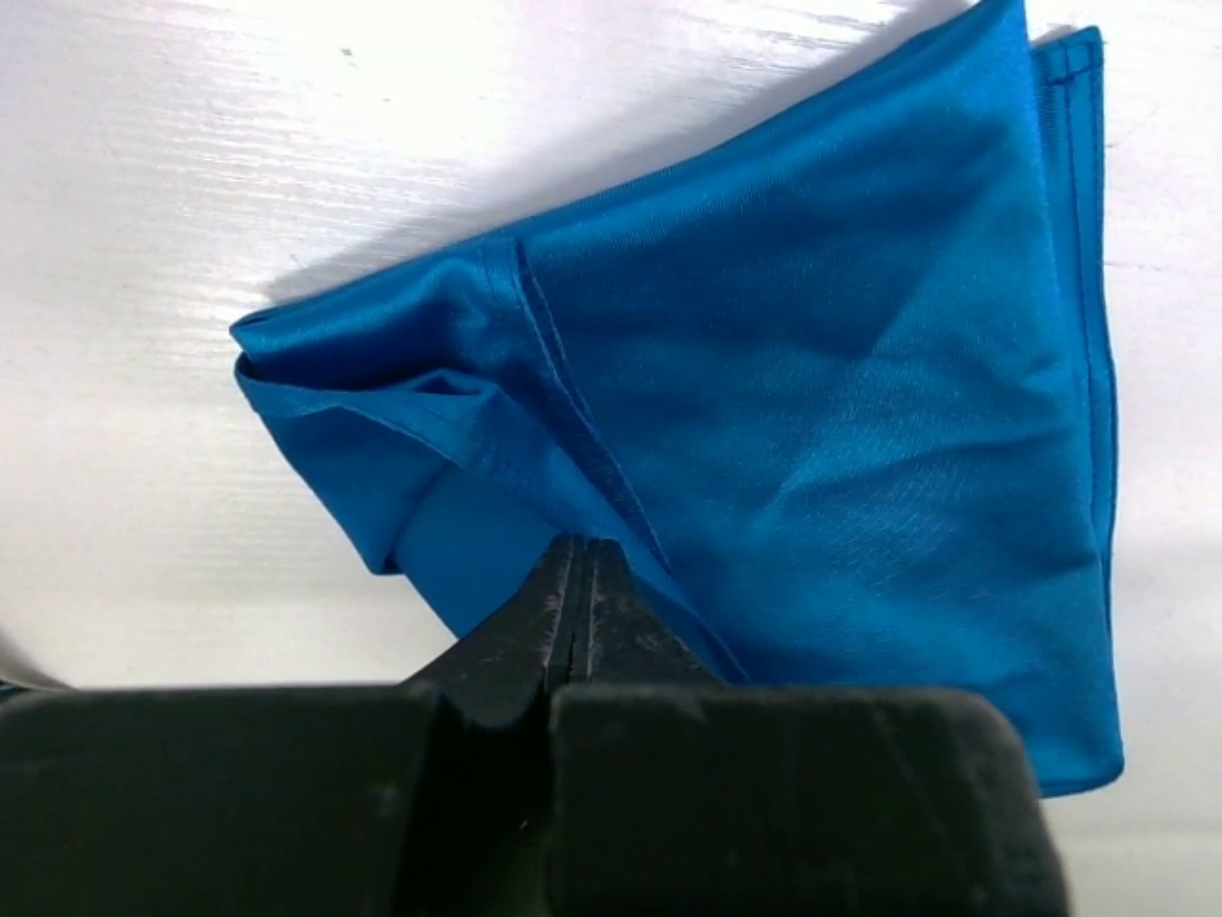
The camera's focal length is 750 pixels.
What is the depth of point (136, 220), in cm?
15.0
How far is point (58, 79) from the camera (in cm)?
13.6
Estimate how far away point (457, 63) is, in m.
0.14
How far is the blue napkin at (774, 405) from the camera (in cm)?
18.0
